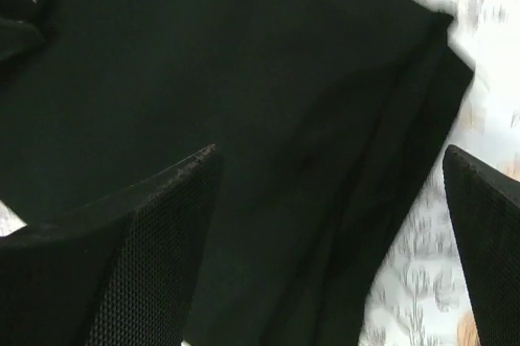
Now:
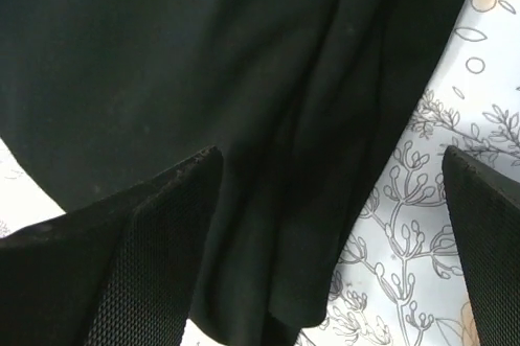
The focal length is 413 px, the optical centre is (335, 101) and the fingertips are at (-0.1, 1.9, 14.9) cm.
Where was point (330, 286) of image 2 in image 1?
[361, 324]
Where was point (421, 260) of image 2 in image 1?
[427, 300]
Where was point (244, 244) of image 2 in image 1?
[295, 299]
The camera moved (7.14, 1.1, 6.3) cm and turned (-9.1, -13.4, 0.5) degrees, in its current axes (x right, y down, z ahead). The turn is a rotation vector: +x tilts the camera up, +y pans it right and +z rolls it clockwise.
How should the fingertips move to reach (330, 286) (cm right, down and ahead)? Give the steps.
In image 1: (361, 324)
Lens distortion: small
Without the rotation = (361, 324) rotated by (9.1, 13.4, -0.5) degrees = (458, 252)
Parallax in x = 458 - 330 = 128 px
Pixels from centre = 458 - 335 = 123 px
Depth = (focal length * move right - pixels from centre * move ahead) / parallax = (413 * 7.14 - 123 * 6.3) / 128 = (2948.82 - 774.9) / 128 = 2173.92 / 128 = 17.0 cm
Right of the camera = (x - centre x) * depth / focal length = (330 - 335) * 17.0 / 413 = -0.2 cm
Down from the camera = (y - centre y) * depth / focal length = (286 - 101) * 17.0 / 413 = 7.6 cm
From the fingertips = (right, down, depth) - fingertips = (-0.2, 7.6, 17.0) - (-0.1, 1.9, 14.9) = (-0.1, 5.7, 2.1) cm
Is that point where the fingertips would close? no
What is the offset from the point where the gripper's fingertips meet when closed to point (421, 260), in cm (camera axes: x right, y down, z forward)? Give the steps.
In image 1: (427, 300)
Lens distortion: small
Without the rotation = (427, 300) rotated by (9.1, 13.4, -0.5) degrees = (528, 235)
Parallax in x = 528 - 421 = 107 px
Pixels from centre = 528 - 335 = 193 px
Depth = (focal length * move right - pixels from centre * move ahead) / parallax = (413 * 7.14 - 193 * 6.3) / 107 = (2948.82 - 1215.9) / 107 = 1732.92 / 107 = 16.2 cm
Right of the camera = (x - centre x) * depth / focal length = (421 - 335) * 16.2 / 413 = 3.4 cm
Down from the camera = (y - centre y) * depth / focal length = (260 - 101) * 16.2 / 413 = 6.2 cm
From the fingertips = (right, down, depth) - fingertips = (3.4, 6.2, 16.2) - (-0.1, 1.9, 14.9) = (3.5, 4.3, 1.3) cm
Is that point where the fingertips would close? no
